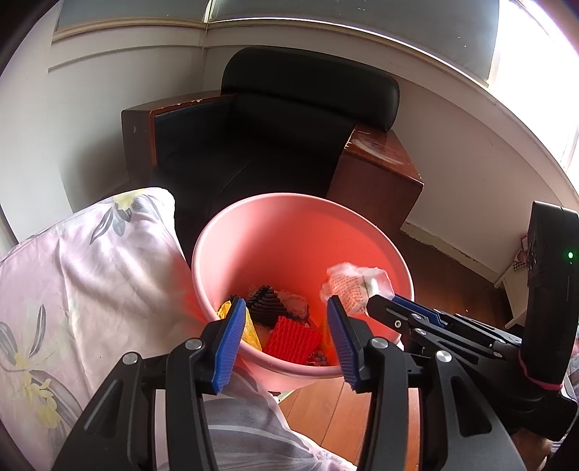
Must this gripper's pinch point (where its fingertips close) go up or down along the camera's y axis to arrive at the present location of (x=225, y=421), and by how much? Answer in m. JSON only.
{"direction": "down", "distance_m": 0.091}

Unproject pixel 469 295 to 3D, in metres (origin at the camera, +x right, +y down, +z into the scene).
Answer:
(1.079, 0.292, 0.980)

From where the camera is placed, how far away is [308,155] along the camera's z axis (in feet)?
2.791

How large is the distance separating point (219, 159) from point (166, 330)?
0.644 meters

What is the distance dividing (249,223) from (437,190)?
1.159 metres

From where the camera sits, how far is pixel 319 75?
2.387ft

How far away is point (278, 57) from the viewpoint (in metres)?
0.731

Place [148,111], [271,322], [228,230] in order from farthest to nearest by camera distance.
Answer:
[148,111]
[271,322]
[228,230]

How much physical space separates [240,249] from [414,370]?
0.244m

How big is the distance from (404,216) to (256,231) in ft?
1.055

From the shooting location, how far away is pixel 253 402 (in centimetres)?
13.5

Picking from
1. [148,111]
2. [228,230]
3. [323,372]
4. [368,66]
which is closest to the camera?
[323,372]

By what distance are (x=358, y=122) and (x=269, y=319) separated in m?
0.807

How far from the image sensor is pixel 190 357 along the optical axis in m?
0.067

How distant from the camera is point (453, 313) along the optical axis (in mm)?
865

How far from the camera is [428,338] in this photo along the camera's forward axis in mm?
84

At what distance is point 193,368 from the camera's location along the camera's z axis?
64 millimetres

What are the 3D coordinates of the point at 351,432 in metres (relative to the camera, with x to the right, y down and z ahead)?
(0.191, 0.562, 0.478)

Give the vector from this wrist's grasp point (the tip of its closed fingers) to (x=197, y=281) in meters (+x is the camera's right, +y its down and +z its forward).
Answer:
(-0.071, -0.007, 0.034)

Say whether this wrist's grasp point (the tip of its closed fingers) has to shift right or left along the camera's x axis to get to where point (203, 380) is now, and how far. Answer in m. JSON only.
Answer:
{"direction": "left", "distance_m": 0.028}

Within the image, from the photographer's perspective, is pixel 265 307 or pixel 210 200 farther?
pixel 210 200

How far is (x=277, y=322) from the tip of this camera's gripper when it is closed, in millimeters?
212

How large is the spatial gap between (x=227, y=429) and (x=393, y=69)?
1.213m

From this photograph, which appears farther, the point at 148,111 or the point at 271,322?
the point at 148,111

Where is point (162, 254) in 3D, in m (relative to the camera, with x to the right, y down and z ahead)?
(-0.136, 0.009, 0.214)

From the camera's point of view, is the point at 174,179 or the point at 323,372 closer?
the point at 323,372

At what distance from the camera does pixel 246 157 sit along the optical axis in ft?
2.355
